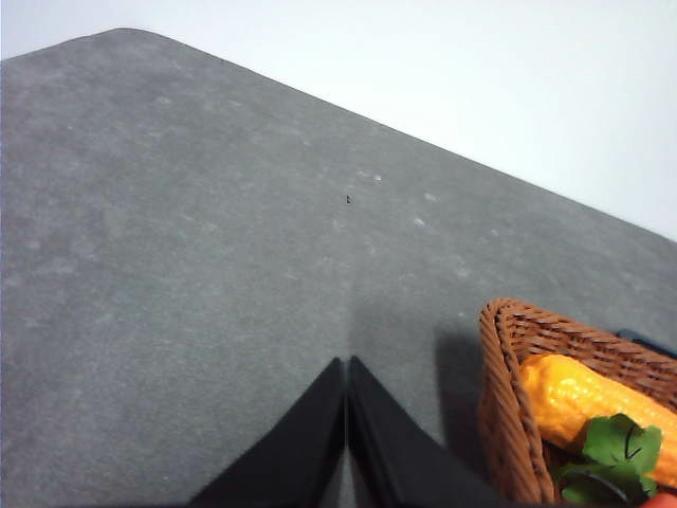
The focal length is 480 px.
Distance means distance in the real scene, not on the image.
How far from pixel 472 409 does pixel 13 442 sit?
245mm

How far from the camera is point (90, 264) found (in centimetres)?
28.9

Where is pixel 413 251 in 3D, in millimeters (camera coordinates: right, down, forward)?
(57, -2, 449)

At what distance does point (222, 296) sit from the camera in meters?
0.31

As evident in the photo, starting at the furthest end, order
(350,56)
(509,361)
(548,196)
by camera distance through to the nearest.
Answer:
(548,196) → (350,56) → (509,361)

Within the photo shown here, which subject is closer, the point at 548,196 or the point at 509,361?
the point at 509,361

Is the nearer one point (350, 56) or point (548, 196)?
point (350, 56)

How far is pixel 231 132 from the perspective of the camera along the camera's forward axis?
1.669 feet

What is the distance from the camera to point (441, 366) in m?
0.33

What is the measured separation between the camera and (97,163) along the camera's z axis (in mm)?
375

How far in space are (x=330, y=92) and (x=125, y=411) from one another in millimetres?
592

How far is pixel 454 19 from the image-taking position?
25.83 inches

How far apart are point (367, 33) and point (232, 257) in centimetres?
46.5

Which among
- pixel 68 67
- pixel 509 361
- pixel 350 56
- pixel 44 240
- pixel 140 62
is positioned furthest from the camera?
pixel 350 56

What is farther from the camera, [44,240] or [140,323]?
[44,240]

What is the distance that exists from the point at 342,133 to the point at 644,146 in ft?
1.53

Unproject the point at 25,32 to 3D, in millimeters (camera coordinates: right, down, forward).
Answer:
(-470, -319, 690)

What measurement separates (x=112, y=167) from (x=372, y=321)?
0.770 ft

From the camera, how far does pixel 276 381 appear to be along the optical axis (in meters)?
0.27

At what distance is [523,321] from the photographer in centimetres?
30.2

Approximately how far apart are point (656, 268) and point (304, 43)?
58.0 cm

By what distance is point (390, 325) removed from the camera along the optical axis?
0.35 m

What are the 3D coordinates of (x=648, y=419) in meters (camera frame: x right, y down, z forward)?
(0.165, 0.092, 0.268)
